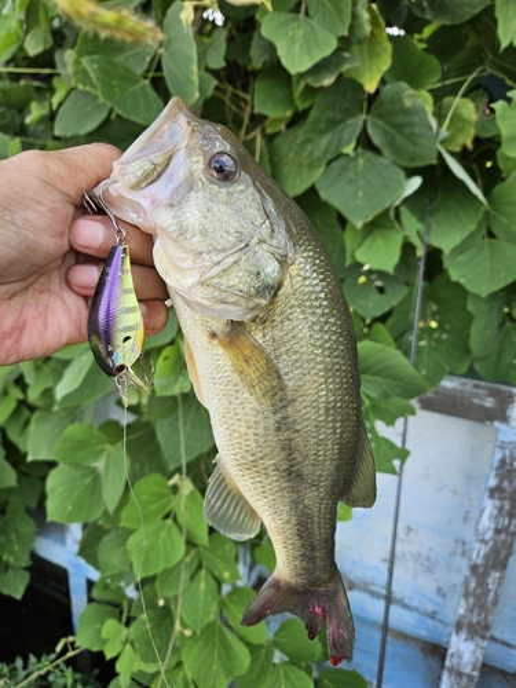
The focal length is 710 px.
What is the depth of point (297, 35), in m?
0.376
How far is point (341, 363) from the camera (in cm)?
32.3
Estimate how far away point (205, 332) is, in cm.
32.0
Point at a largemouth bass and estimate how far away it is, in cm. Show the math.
Location: (258, 354)
Endpoints: (175, 98), (348, 659)
Apparent span = sqrt((348 - 175)^2 + (659 - 98)^2) = 587 px
Actual span: about 26.4 cm
Distance from the camera = focal length * actual span / apparent span = 710 * 26.4 / 587 = 31.9 cm
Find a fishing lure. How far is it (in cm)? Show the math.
Location: (117, 311)
Endpoints: (101, 190), (123, 394)
Apparent span = sqrt((123 - 101)^2 + (394 - 190)^2) = 205 px
Actual span: about 8.2 cm
Distance from the camera = focal length * actual span / apparent span = 710 * 8.2 / 205 = 28.4 cm
